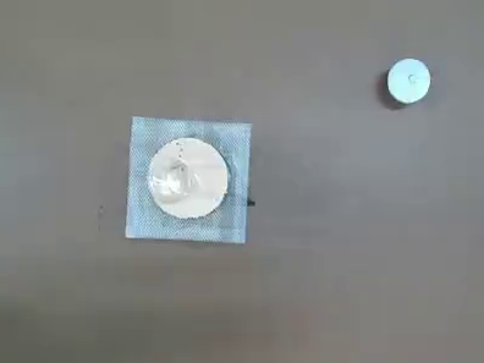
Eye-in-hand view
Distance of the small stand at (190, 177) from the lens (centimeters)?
49.3 centimeters
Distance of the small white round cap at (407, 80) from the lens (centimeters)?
57.2 centimeters
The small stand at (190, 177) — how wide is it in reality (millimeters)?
83 millimeters
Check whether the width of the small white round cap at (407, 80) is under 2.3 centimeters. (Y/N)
N
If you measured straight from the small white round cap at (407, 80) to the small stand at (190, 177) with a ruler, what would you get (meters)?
0.292 meters
